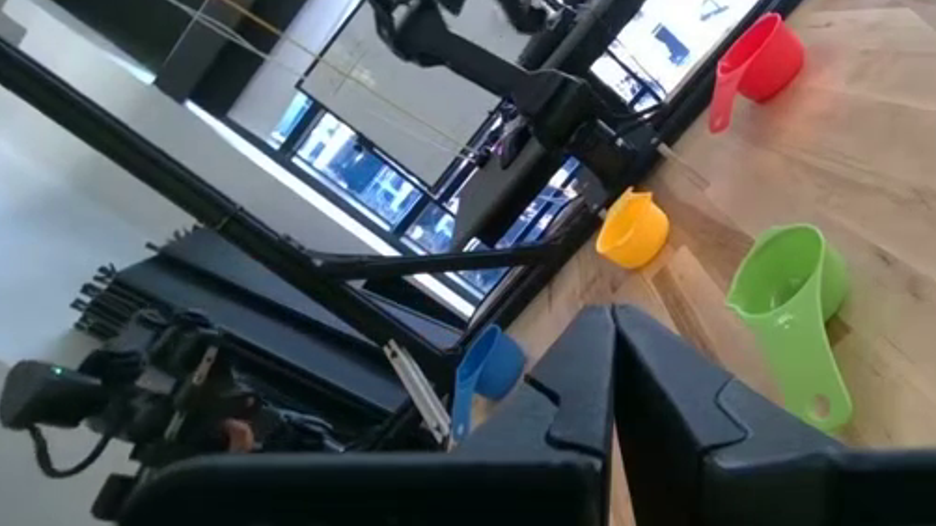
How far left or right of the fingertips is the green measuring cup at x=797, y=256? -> right: 13.1 centimetres
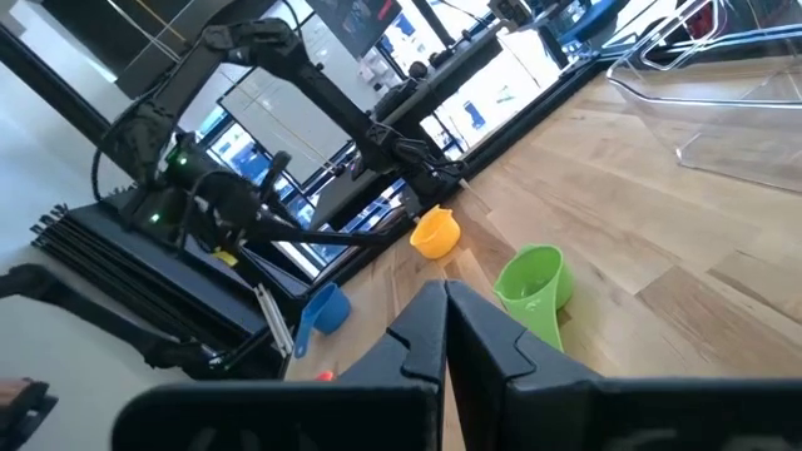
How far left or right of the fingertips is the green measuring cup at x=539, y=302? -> right: 9.1 centimetres
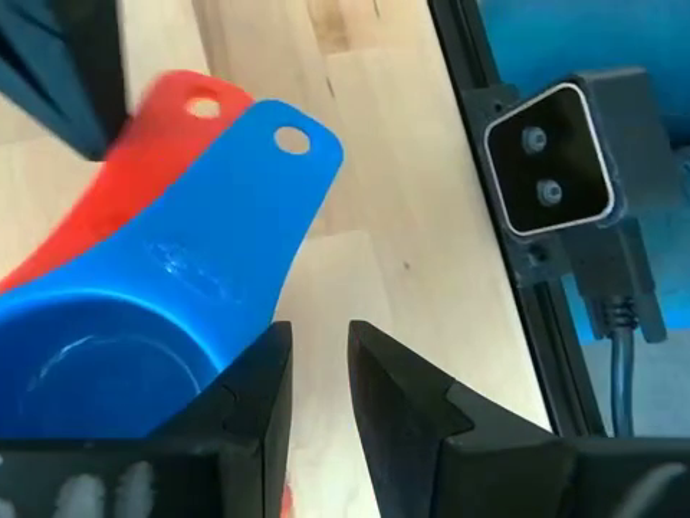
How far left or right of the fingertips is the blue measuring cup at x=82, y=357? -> left: 6.7 centimetres
